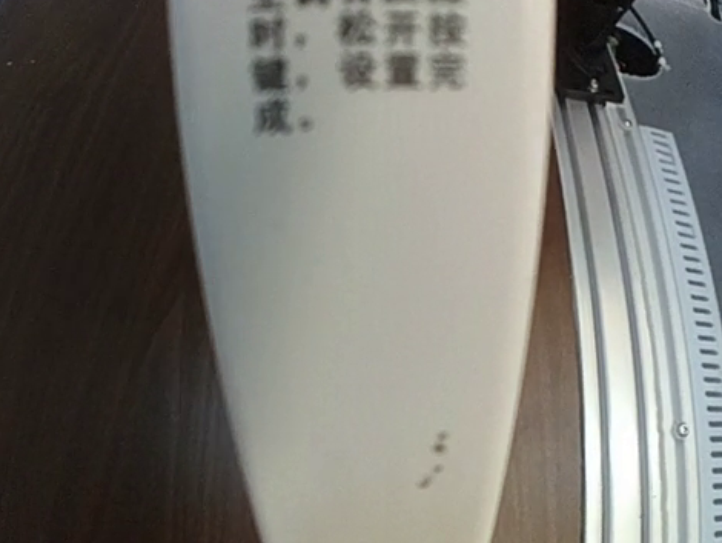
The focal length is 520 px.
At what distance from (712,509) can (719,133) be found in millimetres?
366

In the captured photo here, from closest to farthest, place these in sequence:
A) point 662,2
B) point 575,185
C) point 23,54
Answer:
point 575,185 → point 23,54 → point 662,2

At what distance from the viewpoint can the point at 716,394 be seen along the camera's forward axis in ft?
1.000

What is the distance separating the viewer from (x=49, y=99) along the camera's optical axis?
0.433 m

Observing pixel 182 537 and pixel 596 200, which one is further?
pixel 596 200

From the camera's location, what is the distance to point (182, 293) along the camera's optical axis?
1.108ft

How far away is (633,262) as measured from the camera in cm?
35.4

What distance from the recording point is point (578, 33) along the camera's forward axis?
0.435m

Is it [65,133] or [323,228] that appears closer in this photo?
[323,228]

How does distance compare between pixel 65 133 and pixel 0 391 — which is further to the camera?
pixel 65 133

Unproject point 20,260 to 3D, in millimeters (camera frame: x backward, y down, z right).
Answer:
(-348, -12, -268)

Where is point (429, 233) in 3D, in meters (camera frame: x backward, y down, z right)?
(-0.040, -0.003, 0.005)

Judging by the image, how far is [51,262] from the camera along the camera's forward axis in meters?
0.348

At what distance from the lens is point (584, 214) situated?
0.374 m

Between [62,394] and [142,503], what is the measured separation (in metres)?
0.094

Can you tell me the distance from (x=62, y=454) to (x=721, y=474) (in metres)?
0.444

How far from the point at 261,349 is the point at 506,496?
0.927 feet

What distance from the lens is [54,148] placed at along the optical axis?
40.1 centimetres

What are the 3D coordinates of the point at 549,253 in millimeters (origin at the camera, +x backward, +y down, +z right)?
(-358, -14, 136)

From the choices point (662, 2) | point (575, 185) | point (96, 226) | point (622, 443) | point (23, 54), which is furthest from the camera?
point (662, 2)

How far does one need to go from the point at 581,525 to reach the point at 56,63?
624 mm

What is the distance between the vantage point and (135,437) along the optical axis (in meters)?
0.291

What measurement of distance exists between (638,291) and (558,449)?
136 mm
